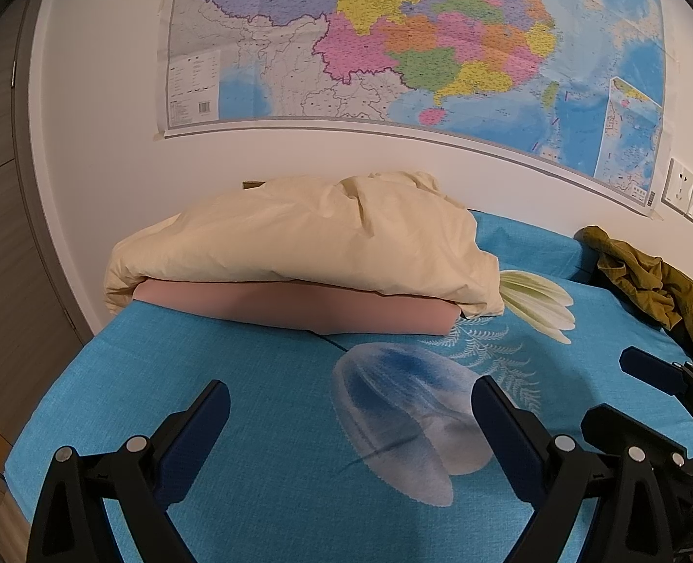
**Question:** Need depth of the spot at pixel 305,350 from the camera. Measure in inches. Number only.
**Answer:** 9.3

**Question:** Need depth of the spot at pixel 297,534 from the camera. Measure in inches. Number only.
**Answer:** 4.7

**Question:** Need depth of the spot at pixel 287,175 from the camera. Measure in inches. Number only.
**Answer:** 18.4

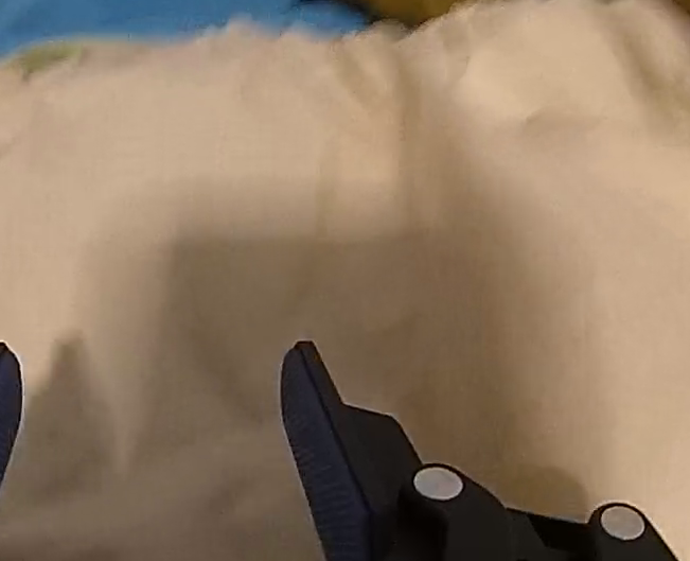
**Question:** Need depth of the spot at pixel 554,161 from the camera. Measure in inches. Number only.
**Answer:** 6.7

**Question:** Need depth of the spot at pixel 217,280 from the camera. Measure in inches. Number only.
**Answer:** 6.4

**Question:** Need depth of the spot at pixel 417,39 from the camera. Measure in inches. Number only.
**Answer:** 8.6

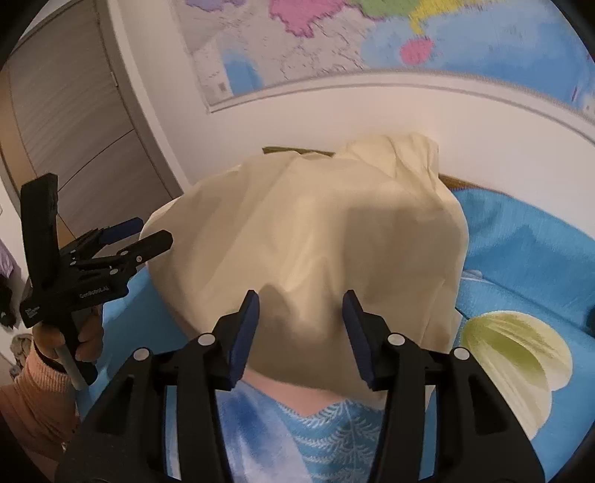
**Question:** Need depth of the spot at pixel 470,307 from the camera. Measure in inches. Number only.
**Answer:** 5.4

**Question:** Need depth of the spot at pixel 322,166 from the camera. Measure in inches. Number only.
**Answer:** 6.8

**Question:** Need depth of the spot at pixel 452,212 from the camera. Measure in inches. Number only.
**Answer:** 5.0

